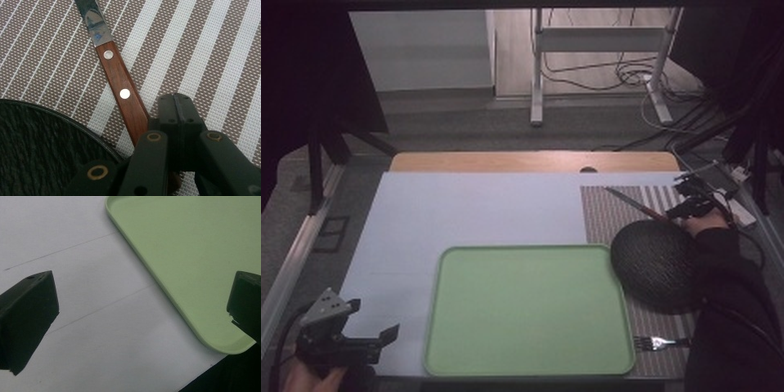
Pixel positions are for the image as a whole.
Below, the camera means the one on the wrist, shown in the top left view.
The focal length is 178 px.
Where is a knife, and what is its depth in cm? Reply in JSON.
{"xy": [120, 83], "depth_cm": 10.7}
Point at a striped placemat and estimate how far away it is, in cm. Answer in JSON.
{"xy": [236, 61], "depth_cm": 11.7}
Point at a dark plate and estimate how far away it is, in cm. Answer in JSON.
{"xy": [28, 143], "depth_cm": 9.6}
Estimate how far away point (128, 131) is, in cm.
9.5
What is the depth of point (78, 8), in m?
0.123
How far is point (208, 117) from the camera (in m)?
0.112
